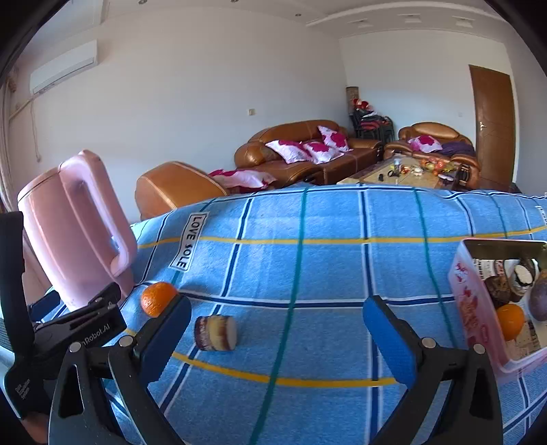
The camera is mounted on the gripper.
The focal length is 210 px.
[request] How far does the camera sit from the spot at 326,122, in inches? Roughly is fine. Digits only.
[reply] 114
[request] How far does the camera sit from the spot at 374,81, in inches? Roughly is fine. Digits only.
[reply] 116
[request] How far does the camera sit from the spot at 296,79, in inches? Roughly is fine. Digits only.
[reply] 101
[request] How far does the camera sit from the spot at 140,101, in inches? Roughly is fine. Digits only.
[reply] 56
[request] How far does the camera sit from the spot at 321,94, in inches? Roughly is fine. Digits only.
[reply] 117
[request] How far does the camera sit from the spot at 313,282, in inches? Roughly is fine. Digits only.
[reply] 8
